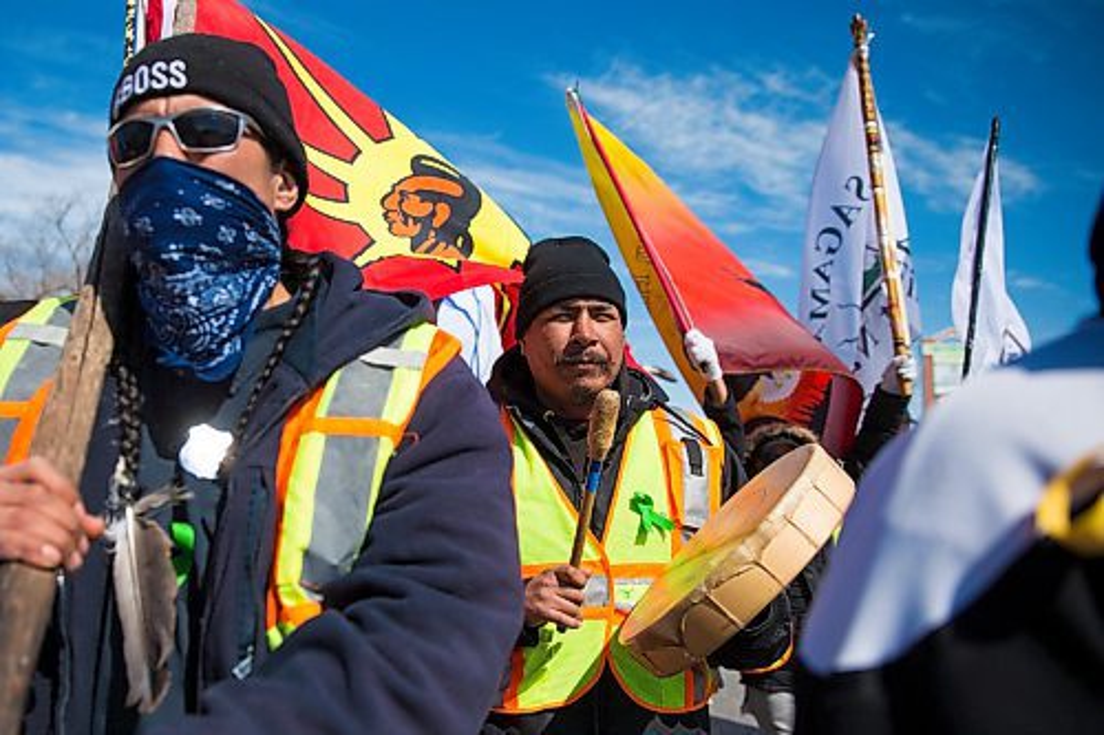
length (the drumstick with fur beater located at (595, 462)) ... 0.35 metres
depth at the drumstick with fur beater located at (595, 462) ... 2.18 metres
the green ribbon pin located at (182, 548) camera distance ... 1.61 metres
